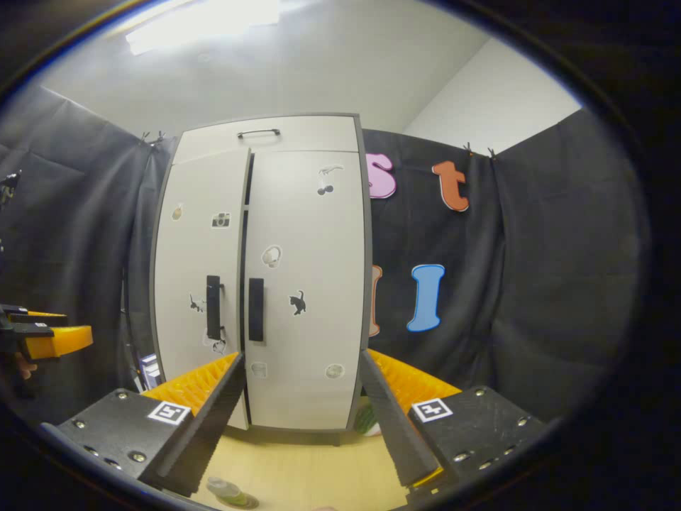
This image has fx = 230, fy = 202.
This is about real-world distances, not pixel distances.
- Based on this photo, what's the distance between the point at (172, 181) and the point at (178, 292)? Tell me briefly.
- 32 cm
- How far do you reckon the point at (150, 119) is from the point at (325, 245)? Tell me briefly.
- Straight line: 266 cm.
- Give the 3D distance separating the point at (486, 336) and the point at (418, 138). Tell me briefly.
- I'd say 113 cm.
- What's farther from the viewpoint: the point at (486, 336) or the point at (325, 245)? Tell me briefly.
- The point at (486, 336) is farther.
